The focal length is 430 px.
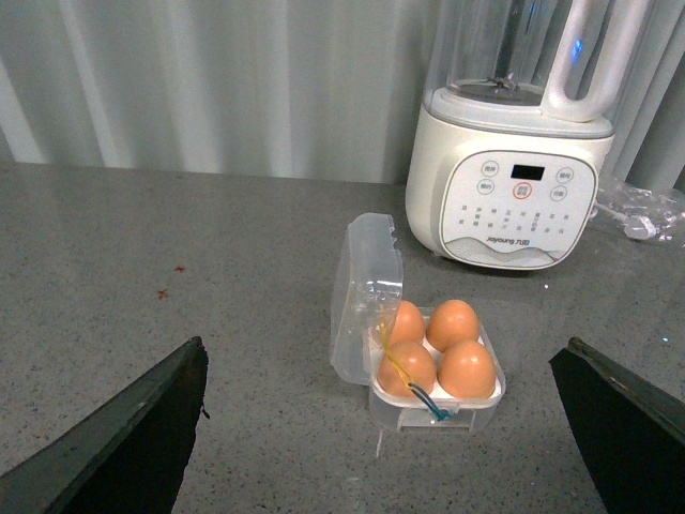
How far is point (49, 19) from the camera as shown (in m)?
0.61

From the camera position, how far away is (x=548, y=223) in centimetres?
44.5

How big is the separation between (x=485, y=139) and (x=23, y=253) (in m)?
0.53

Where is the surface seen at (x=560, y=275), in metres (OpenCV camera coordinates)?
(0.262, 0.015, 0.511)

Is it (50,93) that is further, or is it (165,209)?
(50,93)

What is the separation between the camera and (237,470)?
279 millimetres

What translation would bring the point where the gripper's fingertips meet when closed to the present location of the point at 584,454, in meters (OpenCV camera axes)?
(0.042, 0.019, -0.012)

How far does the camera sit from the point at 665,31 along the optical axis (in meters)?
0.58

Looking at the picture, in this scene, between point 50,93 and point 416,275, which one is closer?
point 416,275

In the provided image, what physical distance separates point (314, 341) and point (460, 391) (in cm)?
14.4

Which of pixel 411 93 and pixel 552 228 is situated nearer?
pixel 552 228

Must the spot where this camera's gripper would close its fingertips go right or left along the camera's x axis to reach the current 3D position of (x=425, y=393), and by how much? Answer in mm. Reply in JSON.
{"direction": "right", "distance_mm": 47}

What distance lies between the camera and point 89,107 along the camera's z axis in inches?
26.04

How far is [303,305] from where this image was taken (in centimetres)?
43.2

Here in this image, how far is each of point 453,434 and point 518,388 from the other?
81 millimetres

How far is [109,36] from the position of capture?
618 mm

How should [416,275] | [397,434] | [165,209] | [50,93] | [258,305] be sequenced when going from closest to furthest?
[397,434] → [258,305] → [416,275] → [165,209] → [50,93]

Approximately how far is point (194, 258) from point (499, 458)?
0.38 meters

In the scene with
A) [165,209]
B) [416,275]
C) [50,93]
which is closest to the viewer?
[416,275]

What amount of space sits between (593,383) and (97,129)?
2.564 feet

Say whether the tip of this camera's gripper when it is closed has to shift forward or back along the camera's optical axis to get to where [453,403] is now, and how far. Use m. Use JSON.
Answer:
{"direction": "forward", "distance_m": 0.193}

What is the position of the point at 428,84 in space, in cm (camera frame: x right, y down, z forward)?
(10.1, -20.9, 49.7)

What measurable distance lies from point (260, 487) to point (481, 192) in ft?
1.09

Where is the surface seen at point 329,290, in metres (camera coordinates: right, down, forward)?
(-0.014, 0.029, 0.457)

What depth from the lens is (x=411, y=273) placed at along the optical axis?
19.59 inches

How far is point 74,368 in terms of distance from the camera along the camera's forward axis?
346 millimetres

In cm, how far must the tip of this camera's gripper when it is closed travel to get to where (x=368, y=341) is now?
18.2
